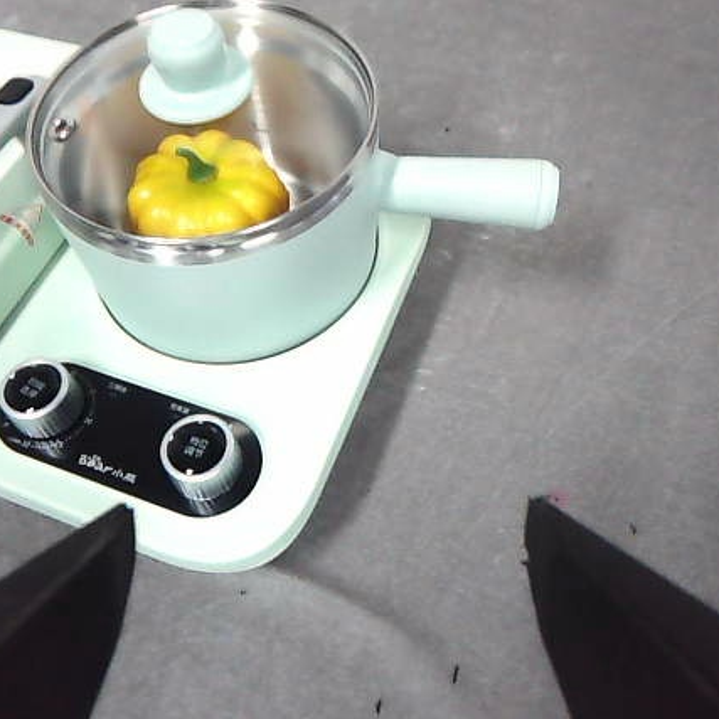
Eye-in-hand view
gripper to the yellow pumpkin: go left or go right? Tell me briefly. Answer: Easy: left.
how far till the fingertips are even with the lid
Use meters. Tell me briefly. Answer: The lid is 0.226 meters ahead.
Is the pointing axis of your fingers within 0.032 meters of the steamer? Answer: no
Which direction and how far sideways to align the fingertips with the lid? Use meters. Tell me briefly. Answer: From here, 0.049 meters left.
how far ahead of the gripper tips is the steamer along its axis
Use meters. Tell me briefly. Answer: About 0.207 meters along the axis.
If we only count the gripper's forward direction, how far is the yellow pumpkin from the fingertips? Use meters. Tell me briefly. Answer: Roughly 0.267 meters ahead of the tips.
